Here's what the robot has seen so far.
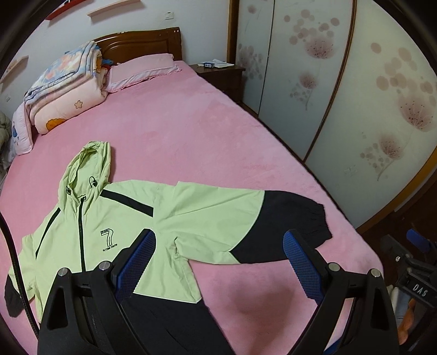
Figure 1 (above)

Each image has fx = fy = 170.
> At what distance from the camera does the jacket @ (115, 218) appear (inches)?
approx. 15 inches
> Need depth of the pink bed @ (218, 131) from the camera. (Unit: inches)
approx. 24 inches
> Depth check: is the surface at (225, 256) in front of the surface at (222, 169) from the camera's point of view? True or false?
true
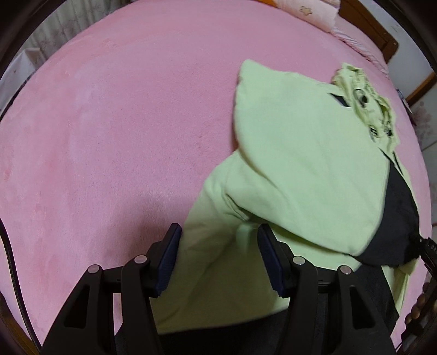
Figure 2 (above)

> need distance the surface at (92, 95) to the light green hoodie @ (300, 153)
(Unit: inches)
approx. 10 inches
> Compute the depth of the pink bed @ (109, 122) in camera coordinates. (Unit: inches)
approx. 6 inches
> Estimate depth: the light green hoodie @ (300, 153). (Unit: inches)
approx. 5 inches
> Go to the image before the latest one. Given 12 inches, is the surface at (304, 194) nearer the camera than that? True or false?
false
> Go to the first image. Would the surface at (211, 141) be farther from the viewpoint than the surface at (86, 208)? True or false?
true
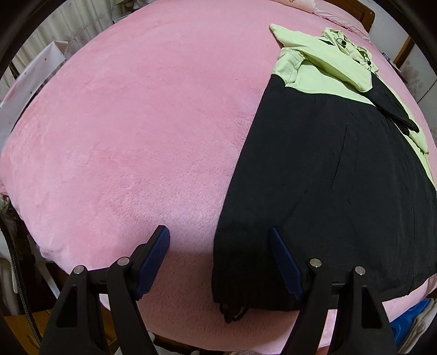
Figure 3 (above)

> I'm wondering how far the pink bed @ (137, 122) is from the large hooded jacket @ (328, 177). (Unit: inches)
approx. 8 inches
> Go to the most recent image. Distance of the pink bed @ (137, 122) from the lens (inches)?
approx. 6 inches
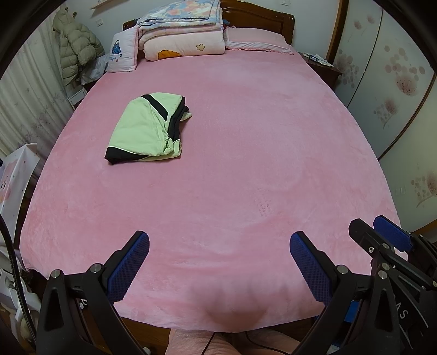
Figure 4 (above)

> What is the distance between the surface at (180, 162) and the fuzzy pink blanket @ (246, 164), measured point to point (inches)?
approx. 8 inches
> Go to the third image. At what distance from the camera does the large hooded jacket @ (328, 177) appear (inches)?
approx. 5 inches
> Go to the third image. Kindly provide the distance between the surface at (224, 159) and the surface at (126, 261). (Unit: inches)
approx. 4 inches
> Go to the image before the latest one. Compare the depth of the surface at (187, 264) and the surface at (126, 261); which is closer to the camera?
the surface at (126, 261)
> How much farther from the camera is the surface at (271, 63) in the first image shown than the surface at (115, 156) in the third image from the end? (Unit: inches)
38 inches
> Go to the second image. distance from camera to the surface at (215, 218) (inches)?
approx. 5 inches
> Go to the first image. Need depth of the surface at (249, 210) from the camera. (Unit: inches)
approx. 15 inches
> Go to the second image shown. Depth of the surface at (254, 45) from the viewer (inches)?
approx. 9 inches
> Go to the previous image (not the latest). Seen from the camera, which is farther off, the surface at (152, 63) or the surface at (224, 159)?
the surface at (152, 63)
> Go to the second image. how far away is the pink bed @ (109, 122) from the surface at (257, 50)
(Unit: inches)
approx. 11 inches
